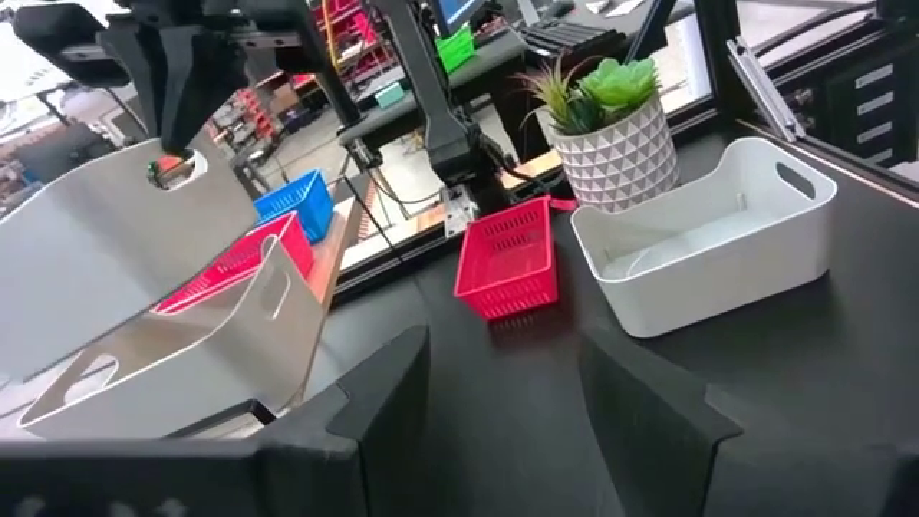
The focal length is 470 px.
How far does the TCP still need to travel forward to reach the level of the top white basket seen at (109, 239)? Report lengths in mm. 142 millimetres
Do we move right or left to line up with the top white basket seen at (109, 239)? left
